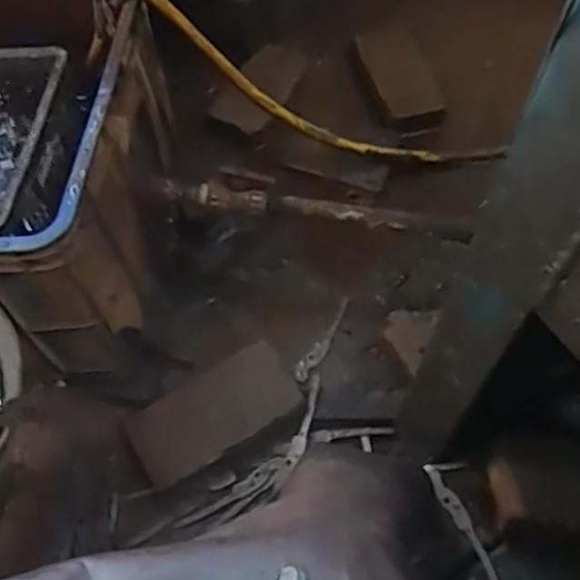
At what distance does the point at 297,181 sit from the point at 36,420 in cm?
60.0

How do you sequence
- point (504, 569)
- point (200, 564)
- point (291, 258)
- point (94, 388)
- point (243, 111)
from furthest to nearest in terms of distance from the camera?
point (243, 111)
point (291, 258)
point (94, 388)
point (504, 569)
point (200, 564)

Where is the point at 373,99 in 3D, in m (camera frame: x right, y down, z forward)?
(0.168, -0.383, 1.381)

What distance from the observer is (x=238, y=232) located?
4.060ft

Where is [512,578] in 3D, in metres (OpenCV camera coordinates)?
(0.278, 0.360, 0.856)

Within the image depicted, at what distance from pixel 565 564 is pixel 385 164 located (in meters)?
0.722

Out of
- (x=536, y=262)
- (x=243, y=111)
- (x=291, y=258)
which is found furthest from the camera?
(x=243, y=111)

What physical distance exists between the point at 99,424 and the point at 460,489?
1.680 feet

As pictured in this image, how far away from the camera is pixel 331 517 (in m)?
0.497

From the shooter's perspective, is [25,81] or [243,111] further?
[243,111]

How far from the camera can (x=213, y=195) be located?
0.993 meters

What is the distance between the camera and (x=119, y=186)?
0.876m

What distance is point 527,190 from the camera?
1.689 ft

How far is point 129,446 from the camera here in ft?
3.167

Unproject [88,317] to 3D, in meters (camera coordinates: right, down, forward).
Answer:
(-0.252, 0.035, 0.841)

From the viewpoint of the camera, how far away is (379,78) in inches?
53.93

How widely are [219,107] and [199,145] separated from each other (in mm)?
94

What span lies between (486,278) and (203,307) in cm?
62.5

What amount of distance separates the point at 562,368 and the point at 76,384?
0.706 metres

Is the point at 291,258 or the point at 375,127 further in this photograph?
the point at 375,127

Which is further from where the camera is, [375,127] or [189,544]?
[375,127]

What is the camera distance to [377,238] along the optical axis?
118.8cm

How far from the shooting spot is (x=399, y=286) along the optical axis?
113.5cm
